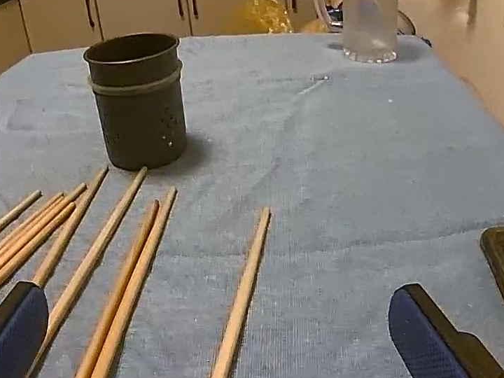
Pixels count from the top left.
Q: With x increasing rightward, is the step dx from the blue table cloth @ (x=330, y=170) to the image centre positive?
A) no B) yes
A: A) no
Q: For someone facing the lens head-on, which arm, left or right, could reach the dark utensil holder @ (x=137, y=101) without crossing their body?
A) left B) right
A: B) right
